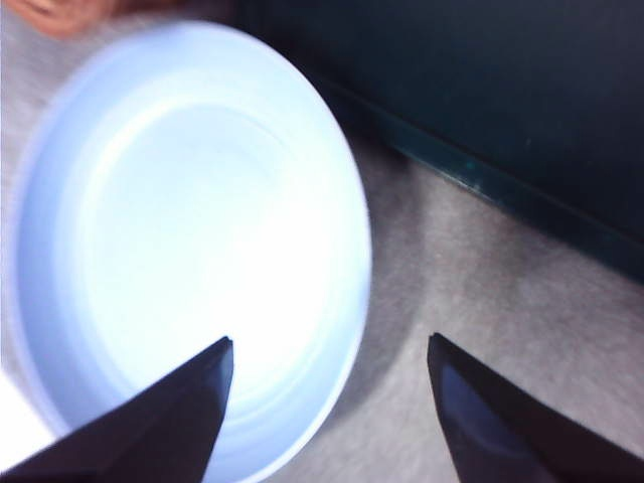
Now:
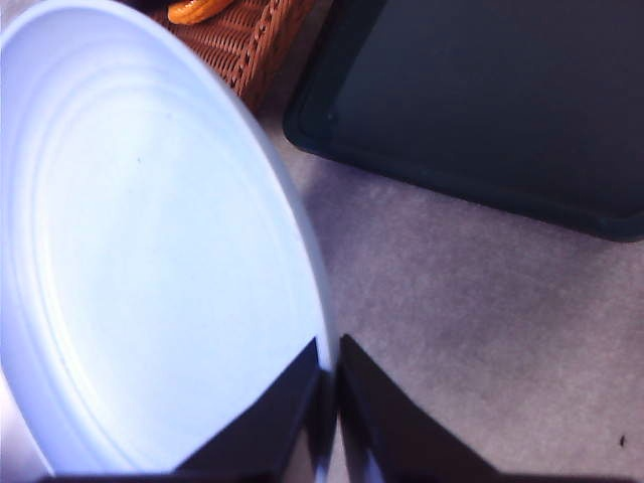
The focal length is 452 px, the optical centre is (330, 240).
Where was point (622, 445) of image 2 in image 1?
out of view
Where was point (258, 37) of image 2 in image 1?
out of view
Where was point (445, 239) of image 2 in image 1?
[483, 298]
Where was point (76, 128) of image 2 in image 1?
out of view
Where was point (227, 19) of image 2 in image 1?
out of view
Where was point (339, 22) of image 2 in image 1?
out of view
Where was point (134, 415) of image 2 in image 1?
out of view
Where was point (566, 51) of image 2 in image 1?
out of view
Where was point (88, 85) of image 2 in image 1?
out of view
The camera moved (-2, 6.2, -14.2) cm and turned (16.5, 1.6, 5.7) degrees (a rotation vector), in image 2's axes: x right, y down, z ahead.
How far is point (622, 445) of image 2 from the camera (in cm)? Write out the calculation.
In image 1: out of view, so can't triangulate
Depth ≈ 23.4 cm
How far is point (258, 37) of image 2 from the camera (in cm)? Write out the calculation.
In image 1: out of view, so can't triangulate
Depth ≈ 32.0 cm
